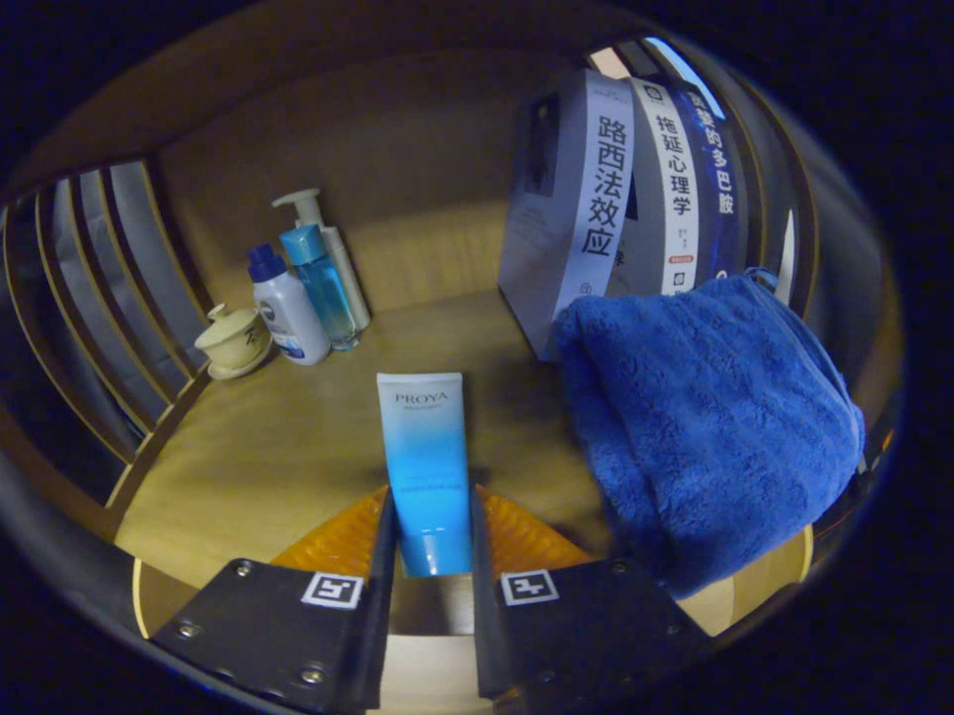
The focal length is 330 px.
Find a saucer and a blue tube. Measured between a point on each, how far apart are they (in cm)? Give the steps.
Saucer: at (237, 372), depth ≈ 30.1 cm
Blue tube: at (423, 457), depth ≈ 12.4 cm
Difference in the image plane ≈ 21.1 cm
Depth difference = 30.1 - 12.4 = 17.7 cm
Distance = √(difference in the image plane² + depth difference²) = √(21.1² + 17.7²) = 27.5 cm
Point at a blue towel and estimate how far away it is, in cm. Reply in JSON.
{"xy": [708, 437], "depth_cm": 8.3}
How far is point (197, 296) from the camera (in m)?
0.321
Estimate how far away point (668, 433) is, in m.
0.092
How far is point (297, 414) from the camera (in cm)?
24.4
